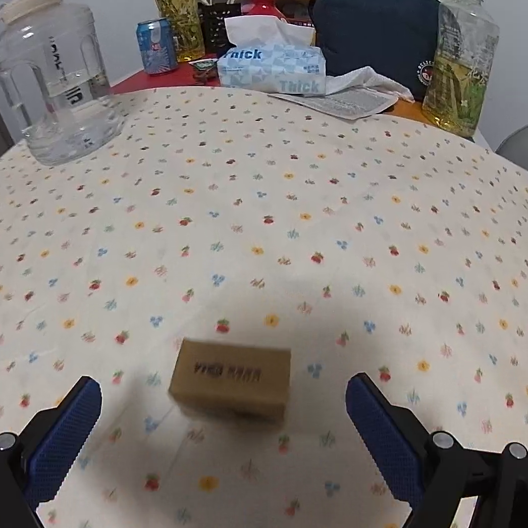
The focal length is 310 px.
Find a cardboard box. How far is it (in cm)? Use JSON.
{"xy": [233, 385], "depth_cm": 11.3}
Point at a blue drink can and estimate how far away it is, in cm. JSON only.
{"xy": [156, 45], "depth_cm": 41.2}
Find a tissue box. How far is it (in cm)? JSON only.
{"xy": [273, 67], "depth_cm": 30.6}
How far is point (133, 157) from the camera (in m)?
0.27
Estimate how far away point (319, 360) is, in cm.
14.6
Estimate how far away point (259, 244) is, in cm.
19.3
